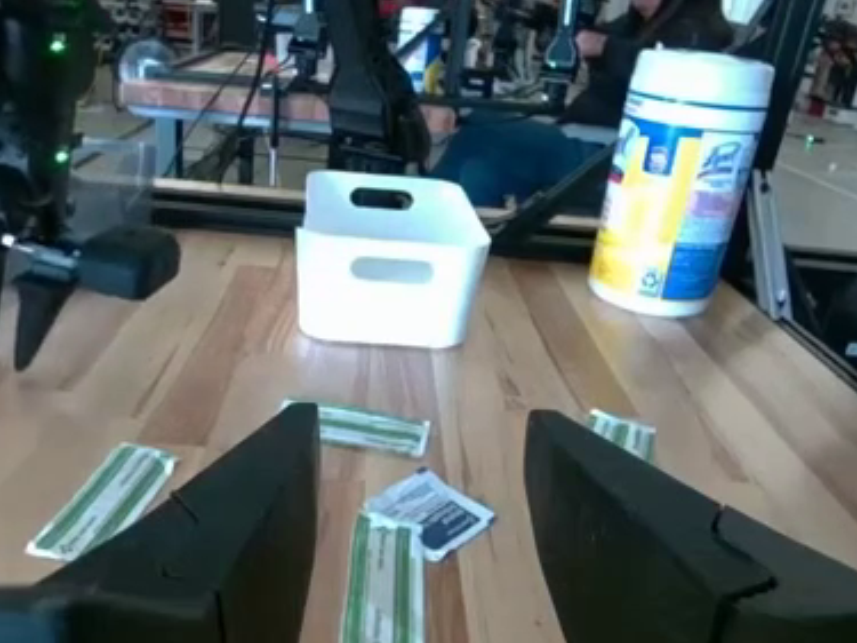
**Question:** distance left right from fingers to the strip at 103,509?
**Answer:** left 13.9 cm

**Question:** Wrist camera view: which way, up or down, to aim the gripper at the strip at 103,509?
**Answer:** down

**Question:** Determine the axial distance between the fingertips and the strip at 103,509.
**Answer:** about 20.5 cm

